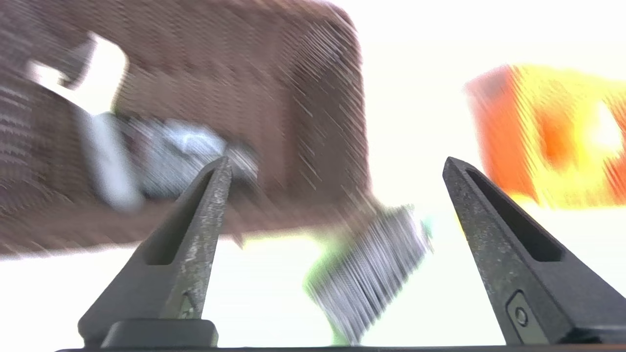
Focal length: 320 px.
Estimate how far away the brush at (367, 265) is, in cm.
31.8
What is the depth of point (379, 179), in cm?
37.5
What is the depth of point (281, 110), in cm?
34.7
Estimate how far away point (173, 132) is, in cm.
29.8
